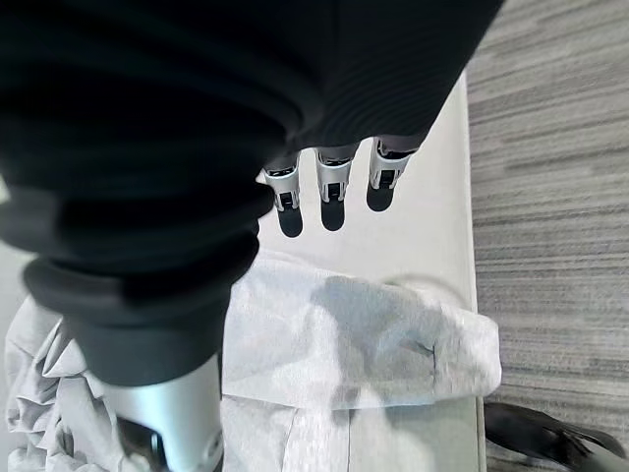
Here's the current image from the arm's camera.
Q: Please compute the straight-line distance between the spot at (96, 427) and the spot at (29, 284). Answer in centimeters. Roughly is fine. Number only.
A: 35
Q: In this picture, how far from the camera is the spot at (96, 427)? Answer in centimeters. Roughly is fine. Number only.
A: 31
Q: In this picture, how far from the camera is the spot at (435, 64)? Answer in centimeters. Roughly is fine. Number only.
A: 7
Q: How far back from the lens is the spot at (29, 284)? Answer in centimeters. Roughly is fine. Number only.
A: 5
Q: As seen in the photo, which lies farther from the camera: the spot at (559, 88) or the spot at (452, 290)?
A: spot at (559, 88)
Q: I want to know how far the spot at (620, 99) is from the camera. Answer in centimeters. Roughly is fine. Number only.
A: 63
Q: For this image, determine the depth of the spot at (528, 180). Answer in centimeters. Roughly is fine. Number only.
A: 67
